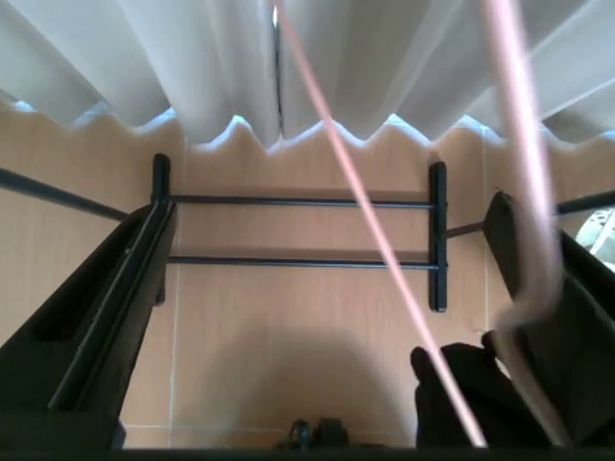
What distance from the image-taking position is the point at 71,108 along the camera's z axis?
111.2 centimetres

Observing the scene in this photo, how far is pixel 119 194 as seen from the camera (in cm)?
117.8

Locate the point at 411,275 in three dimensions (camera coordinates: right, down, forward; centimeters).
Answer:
(28.8, 12.5, 119.6)

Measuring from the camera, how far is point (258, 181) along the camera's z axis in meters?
1.207

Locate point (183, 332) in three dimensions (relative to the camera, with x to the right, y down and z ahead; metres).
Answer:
(-0.335, 0.276, 1.140)

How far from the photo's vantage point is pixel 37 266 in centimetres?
113.8

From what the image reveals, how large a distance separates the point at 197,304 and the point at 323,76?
674 millimetres

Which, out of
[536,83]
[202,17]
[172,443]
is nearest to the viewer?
[202,17]

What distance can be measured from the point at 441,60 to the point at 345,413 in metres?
0.896

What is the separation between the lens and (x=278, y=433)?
3.662 feet

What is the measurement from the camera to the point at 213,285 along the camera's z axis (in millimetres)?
1161

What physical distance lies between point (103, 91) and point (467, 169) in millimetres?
979

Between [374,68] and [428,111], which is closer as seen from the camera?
[374,68]

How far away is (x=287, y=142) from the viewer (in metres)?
1.223

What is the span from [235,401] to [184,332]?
0.228 m

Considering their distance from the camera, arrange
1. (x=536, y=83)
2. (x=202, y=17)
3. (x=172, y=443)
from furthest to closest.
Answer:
(x=172, y=443) > (x=536, y=83) > (x=202, y=17)

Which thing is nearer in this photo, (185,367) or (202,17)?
(202,17)

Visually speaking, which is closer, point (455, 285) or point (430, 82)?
point (430, 82)

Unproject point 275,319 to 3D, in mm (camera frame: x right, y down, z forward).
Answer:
(-87, 243, 1160)

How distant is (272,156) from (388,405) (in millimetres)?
756

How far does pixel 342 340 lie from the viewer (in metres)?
1.164

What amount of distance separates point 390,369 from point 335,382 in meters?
0.153

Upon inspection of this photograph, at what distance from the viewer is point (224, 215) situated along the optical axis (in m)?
1.186
